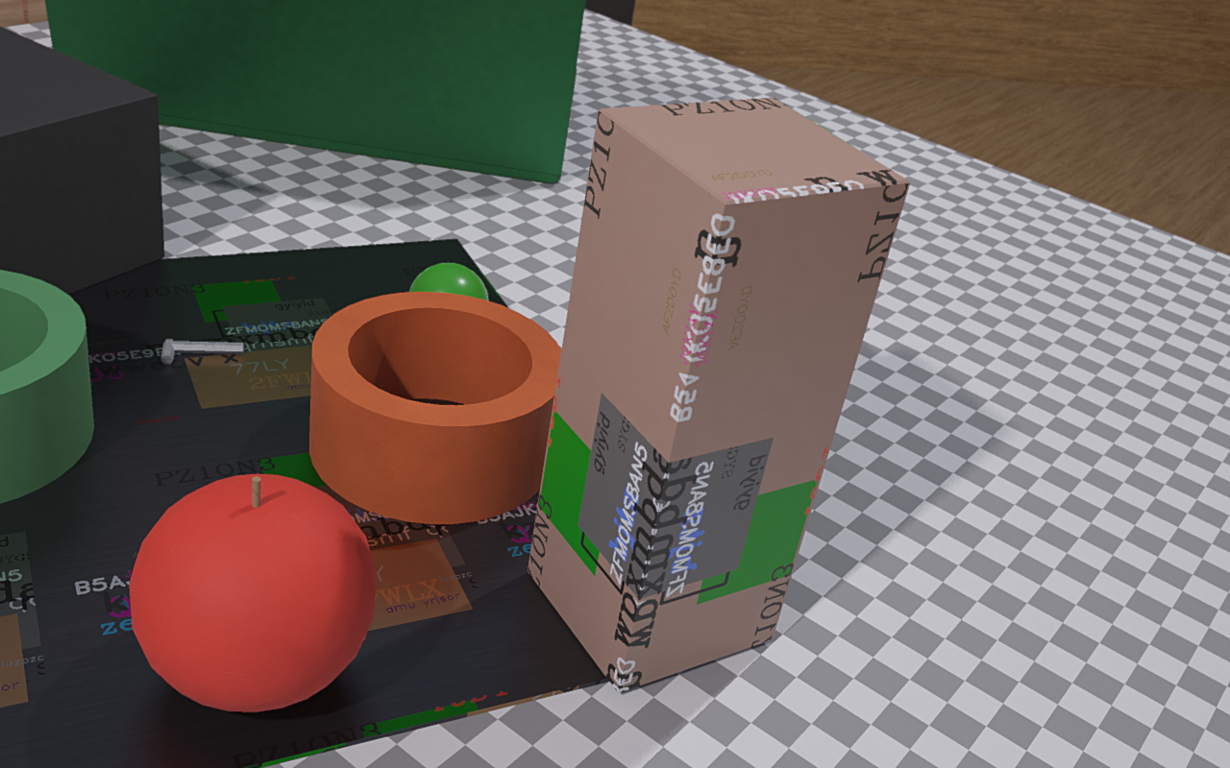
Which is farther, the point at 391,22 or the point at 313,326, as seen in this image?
the point at 391,22

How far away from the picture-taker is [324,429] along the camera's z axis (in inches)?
19.70

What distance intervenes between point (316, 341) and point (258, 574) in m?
0.161

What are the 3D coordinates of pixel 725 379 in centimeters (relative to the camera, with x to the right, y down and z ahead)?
(3.3, -0.1, 37.8)

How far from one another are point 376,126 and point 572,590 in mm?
425

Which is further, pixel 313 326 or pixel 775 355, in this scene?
pixel 313 326

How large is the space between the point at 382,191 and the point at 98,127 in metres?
0.206

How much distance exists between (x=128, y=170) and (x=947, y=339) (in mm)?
442

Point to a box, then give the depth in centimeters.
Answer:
[702,374], 37.1 centimeters

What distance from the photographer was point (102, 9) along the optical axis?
73.9 centimetres

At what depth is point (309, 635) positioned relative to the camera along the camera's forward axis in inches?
14.82

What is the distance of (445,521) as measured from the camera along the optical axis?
501 millimetres

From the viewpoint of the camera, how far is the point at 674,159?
14.11 inches

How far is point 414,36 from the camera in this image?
741mm

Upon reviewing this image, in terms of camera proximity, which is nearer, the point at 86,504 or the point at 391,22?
the point at 86,504

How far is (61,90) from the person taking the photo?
1.917 ft

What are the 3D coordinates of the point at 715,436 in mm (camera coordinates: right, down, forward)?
(31, 16, 390)

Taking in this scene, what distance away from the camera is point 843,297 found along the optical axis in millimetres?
386

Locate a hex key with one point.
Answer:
(198, 348)
